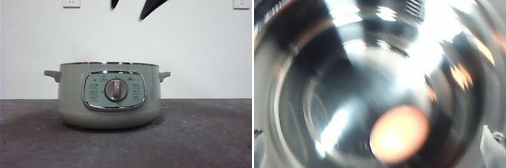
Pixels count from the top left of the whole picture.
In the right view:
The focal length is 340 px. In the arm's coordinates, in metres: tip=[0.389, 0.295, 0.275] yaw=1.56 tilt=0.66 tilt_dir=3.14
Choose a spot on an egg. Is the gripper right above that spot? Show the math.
Egg: pixel (397, 133)
Going straight down, the gripper lands at: (379, 160)
Offset right in the image ≈ 0.018 m
Offset up in the image ≈ 0.026 m
Image right, in the arm's axes = (cos(yaw), sin(yaw)) = (cos(1.56), sin(1.56)) = (0.011, 1.000)
Image up, in the arm's axes = (-sin(yaw), cos(yaw)) = (-1.000, 0.011)
Move = offset right × image right + offset up × image up = 0.018 × (0.011, 1.000) + 0.026 × (-1.000, 0.011) = (-0.026, 0.018) m
Target = tip + move = (0.389, 0.295) + (-0.026, 0.018) = (0.363, 0.313) m
Length of the move = √((-0.026)² + 0.018²) = 0.032 m
Lined up (within 0.02 m)? 0.032 ≥ 0.02, so no
